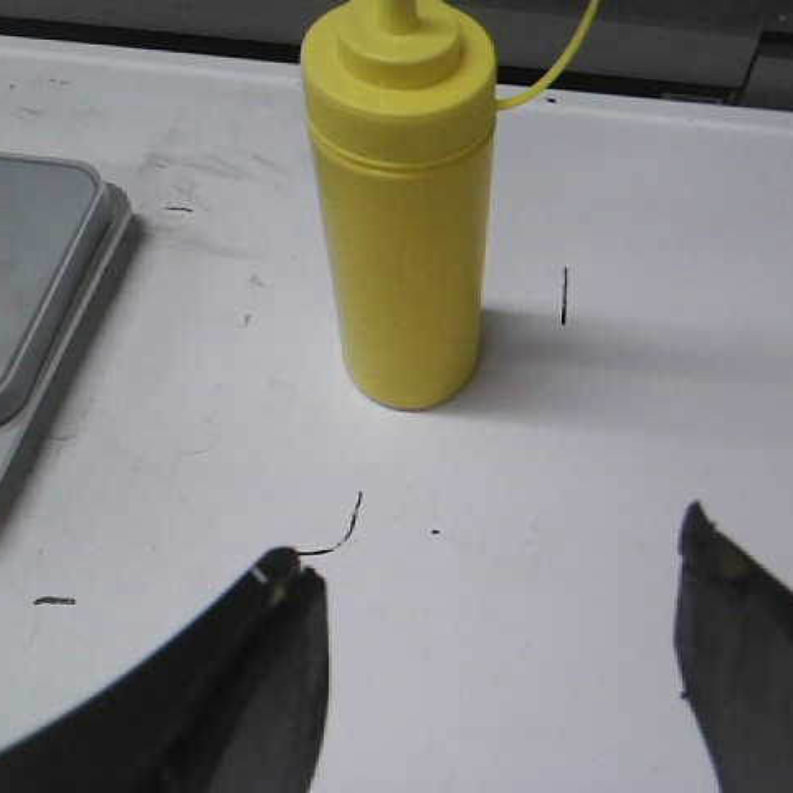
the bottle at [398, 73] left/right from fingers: left 2.8 cm
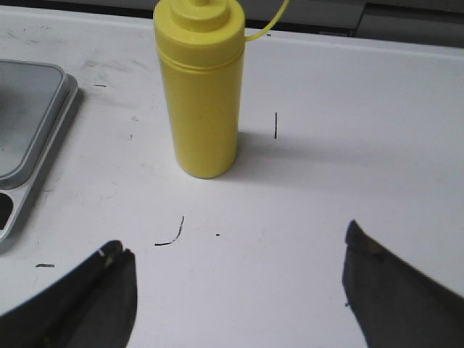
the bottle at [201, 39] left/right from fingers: left 2.1 cm
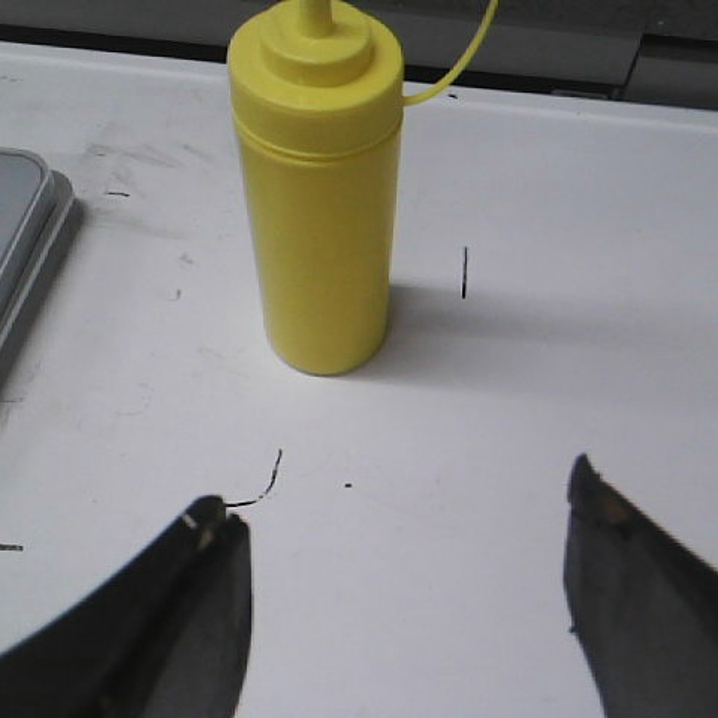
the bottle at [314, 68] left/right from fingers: left 2.8 cm
